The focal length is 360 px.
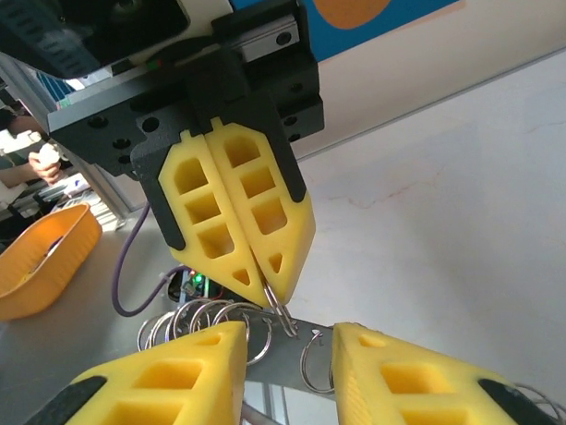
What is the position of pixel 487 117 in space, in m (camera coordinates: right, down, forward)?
(0.319, -0.148, 0.560)

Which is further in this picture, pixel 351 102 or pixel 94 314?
pixel 351 102

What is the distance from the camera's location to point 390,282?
1.272 feet

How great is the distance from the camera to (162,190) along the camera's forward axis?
12.0cm

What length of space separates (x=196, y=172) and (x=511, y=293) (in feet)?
1.063

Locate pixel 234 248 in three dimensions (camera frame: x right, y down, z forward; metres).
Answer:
(-0.017, 0.013, 0.129)

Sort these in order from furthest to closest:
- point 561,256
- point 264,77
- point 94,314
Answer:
point 94,314, point 561,256, point 264,77

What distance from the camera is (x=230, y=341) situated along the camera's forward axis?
0.079m

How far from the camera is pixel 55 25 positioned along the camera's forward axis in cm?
8.9

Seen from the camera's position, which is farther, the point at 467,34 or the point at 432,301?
the point at 467,34

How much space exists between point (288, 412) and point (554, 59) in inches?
27.98

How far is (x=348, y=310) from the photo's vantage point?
379 mm

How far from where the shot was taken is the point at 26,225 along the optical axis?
3.759 ft

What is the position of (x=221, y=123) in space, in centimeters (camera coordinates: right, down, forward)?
(-2.1, -3.0, 12.0)

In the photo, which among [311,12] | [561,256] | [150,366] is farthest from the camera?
[311,12]

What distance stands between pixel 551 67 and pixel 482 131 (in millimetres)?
209

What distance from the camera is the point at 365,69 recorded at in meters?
0.700

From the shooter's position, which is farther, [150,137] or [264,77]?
[264,77]

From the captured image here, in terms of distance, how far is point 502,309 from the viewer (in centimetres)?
31.9

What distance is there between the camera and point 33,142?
3.464 feet

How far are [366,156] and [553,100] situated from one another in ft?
0.930

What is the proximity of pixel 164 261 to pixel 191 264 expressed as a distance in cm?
49.0

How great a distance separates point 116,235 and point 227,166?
0.679 meters
